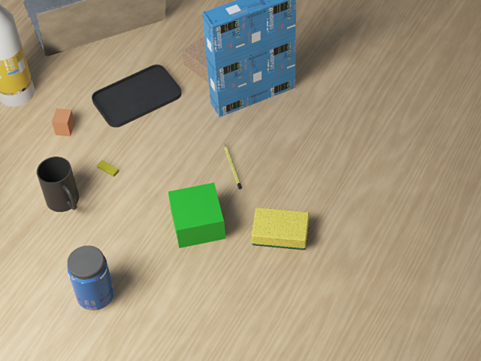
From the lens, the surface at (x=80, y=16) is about 2.4 meters away.
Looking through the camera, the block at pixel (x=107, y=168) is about 2.2 meters away.
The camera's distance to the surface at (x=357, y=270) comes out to 2.0 meters.
